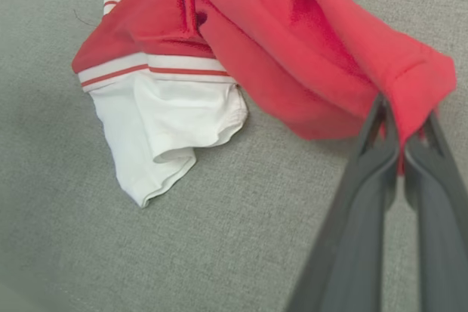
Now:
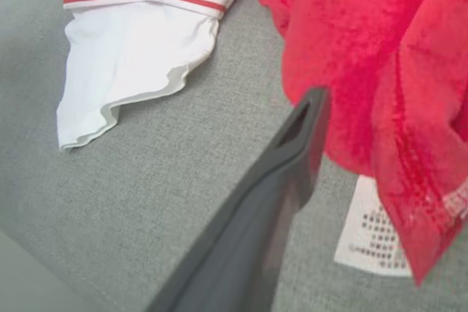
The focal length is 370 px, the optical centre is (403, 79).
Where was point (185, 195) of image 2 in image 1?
[277, 262]
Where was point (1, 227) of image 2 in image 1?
[48, 286]
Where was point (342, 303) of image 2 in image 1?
out of view
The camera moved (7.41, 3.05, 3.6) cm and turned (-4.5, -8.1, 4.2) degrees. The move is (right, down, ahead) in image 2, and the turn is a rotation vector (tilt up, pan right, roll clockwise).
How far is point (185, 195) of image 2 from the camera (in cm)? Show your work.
Match in image 1: (277, 262)
Lens distortion: small
Without the rotation = (277, 262) rotated by (4.5, 8.1, -4.2) degrees = (348, 228)
Parallax in x = 348 - 185 = 163 px
Pixels from centre = 348 - 403 = -55 px
Depth = (focal length * move right - pixels from centre * move ahead) / parallax = (370 * 7.41 - (-55) * 3.6) / 163 = (2741.7 - (-198)) / 163 = 2939.7 / 163 = 18.0 cm
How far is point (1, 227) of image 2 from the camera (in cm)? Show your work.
Match in image 1: (48, 286)
Lens distortion: too large to triangulate
Depth by eye ≈ 21.5 cm
